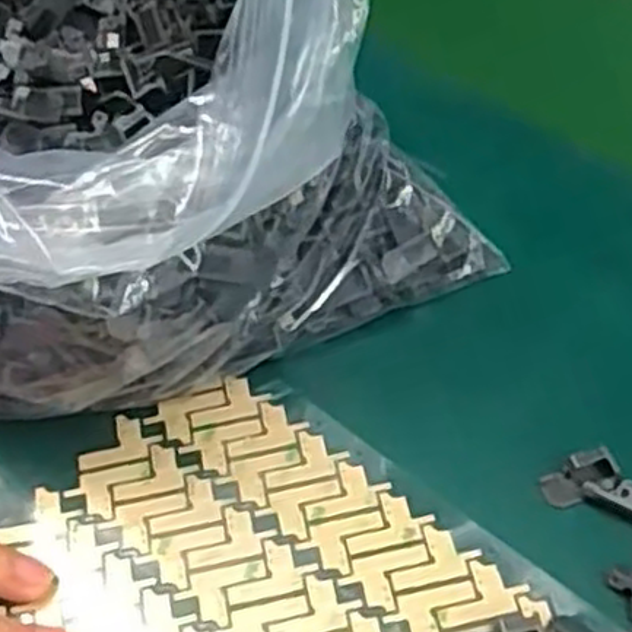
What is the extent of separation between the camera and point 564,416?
0.310m

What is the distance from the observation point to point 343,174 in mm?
323

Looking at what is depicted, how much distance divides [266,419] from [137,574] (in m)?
0.062

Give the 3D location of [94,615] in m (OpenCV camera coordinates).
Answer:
(-0.064, 0.086, 0.278)

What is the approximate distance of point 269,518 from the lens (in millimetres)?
292

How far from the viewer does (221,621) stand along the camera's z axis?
0.275 meters

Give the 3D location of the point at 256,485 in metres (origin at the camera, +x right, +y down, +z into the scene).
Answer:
(-0.019, 0.053, 0.300)

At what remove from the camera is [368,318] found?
1.074 feet

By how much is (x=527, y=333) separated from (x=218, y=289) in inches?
4.37

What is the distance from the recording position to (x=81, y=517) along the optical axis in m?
0.296

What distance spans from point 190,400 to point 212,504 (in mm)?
37

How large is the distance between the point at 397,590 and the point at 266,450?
61 millimetres

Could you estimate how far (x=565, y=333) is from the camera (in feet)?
1.069

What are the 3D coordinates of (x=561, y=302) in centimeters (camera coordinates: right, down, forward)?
(8.5, -0.5, 33.2)

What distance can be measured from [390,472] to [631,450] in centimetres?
7.5

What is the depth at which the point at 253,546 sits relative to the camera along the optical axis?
287mm

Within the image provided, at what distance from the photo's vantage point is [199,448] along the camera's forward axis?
0.309 metres

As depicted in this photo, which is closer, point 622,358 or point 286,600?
point 286,600

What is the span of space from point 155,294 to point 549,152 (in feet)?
0.585

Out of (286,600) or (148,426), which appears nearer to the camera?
(286,600)
